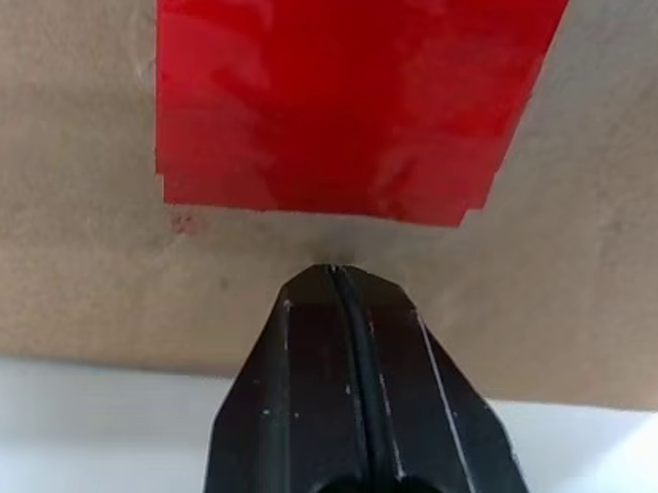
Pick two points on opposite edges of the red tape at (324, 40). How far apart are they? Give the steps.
Physical size ≈ 4.3 cm
Opposite edges: (157, 26), (543, 60)
Size in pixels = sqrt((543 - 157)^2 + (60 - 26)^2) = 387 px
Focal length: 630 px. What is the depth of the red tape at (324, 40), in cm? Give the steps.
Distance from the camera = focal length * physical size / size in pixels = 630 * 4.3 / 387 = 7.0 cm
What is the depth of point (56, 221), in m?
0.09
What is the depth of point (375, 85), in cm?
6.9
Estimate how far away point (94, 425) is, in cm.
10.2
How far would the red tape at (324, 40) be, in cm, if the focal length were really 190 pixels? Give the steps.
Distance from the camera = focal length * physical size / size in pixels = 190 * 4.3 / 387 = 2.1 cm
